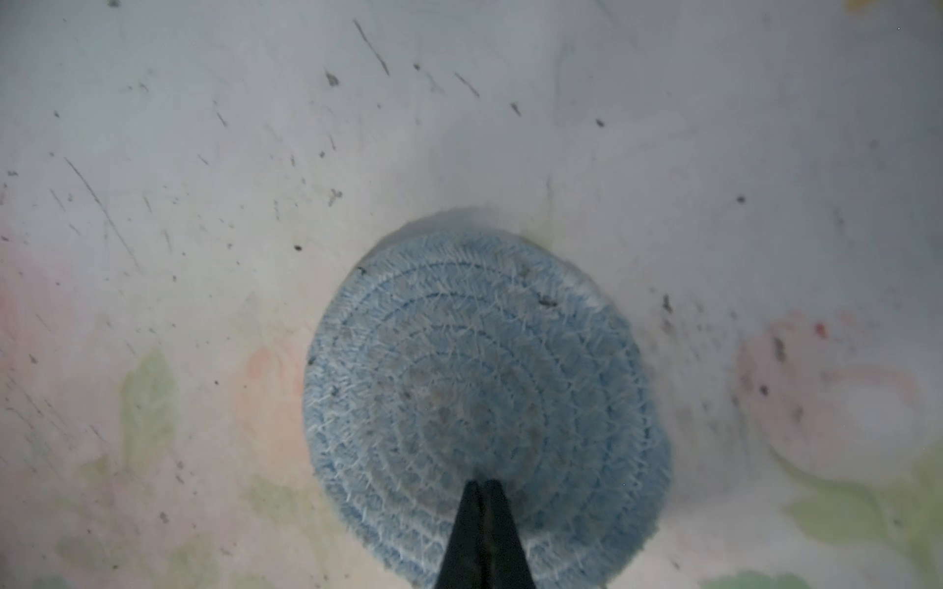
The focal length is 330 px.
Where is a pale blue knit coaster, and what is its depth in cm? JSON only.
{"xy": [473, 373], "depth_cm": 9.4}
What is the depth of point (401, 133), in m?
0.097
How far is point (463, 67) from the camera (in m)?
0.092
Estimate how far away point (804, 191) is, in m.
0.078
